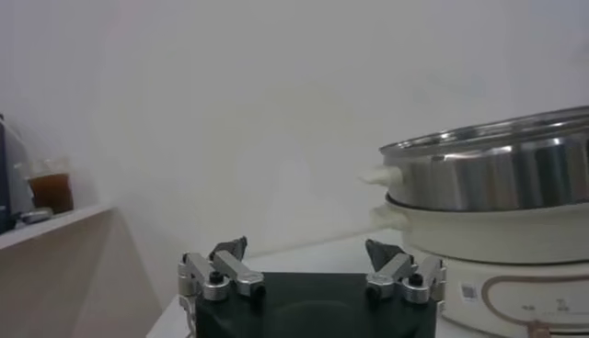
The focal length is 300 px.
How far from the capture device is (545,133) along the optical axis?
28.6 cm

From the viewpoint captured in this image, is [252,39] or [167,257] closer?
[252,39]

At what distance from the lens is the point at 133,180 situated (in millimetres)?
750

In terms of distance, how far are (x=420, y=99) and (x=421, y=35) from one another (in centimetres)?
15.3

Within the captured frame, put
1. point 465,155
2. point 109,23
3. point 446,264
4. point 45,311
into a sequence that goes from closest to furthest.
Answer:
point 465,155 < point 446,264 < point 109,23 < point 45,311

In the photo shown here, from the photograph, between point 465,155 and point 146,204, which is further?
point 146,204

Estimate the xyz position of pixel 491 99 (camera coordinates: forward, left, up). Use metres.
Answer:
(0.735, -0.480, 0.173)

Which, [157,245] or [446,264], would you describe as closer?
[446,264]

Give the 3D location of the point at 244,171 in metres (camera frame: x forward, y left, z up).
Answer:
(0.751, 0.128, -0.003)

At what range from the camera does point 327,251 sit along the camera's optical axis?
27.23 inches

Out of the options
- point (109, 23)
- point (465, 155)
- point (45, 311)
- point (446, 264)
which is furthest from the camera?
point (45, 311)

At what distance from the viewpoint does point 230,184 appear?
75.4cm

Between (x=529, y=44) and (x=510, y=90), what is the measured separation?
11.8cm

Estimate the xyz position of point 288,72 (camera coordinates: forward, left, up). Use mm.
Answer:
(727, 18, 236)

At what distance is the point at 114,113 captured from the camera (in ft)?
2.402

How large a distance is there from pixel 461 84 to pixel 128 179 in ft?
2.803

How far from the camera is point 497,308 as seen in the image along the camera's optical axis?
1.016ft

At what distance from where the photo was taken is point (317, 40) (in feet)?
2.365

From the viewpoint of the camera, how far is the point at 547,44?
72.6 centimetres

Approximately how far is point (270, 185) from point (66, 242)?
1.775 ft

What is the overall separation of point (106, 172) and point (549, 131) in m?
0.851

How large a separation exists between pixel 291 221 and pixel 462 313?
472mm

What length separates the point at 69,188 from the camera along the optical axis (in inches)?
27.68
